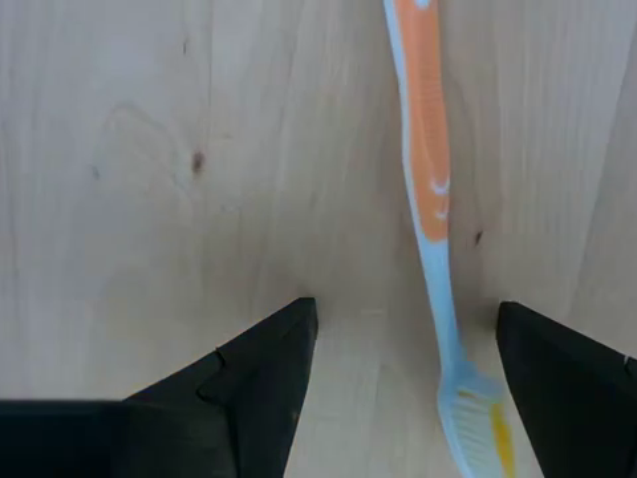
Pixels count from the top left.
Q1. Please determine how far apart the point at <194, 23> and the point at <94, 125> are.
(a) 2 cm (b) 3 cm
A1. b

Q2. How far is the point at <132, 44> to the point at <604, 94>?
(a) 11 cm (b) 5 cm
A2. a

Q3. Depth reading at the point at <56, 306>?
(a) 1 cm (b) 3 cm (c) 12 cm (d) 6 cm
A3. c

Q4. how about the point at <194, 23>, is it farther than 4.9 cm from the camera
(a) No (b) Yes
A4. b

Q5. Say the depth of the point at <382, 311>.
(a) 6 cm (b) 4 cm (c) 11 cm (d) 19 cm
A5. c

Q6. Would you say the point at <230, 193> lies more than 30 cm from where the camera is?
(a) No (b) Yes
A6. a

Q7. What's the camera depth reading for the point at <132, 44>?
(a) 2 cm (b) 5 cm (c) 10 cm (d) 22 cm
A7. c

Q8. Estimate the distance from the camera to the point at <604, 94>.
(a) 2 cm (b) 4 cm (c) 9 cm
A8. c

